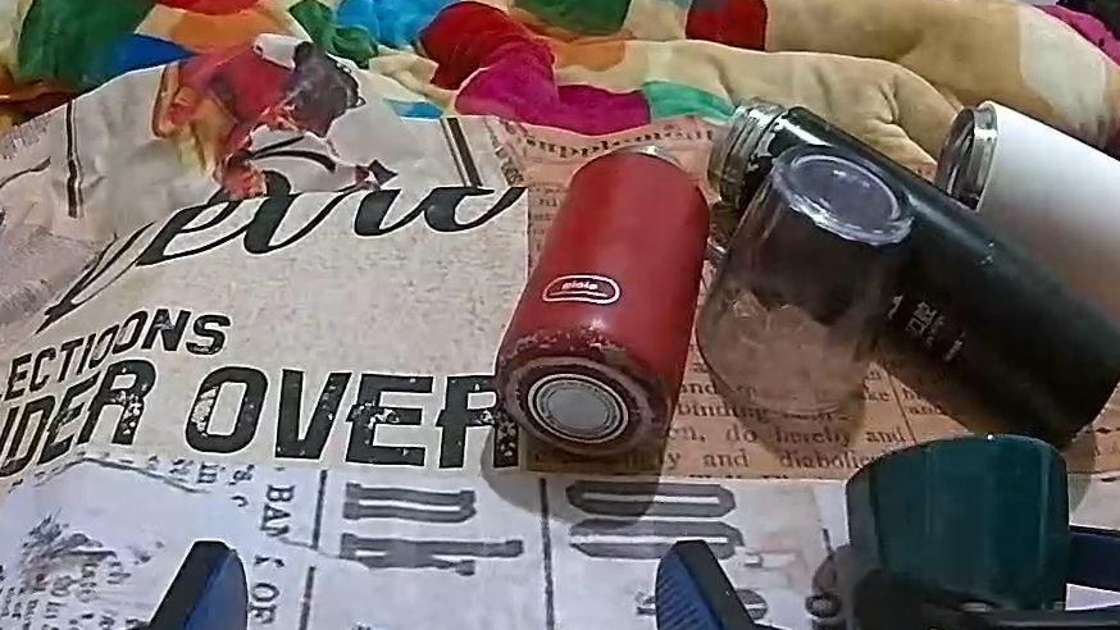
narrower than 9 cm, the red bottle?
yes
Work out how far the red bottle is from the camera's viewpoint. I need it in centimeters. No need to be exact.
around 23 cm
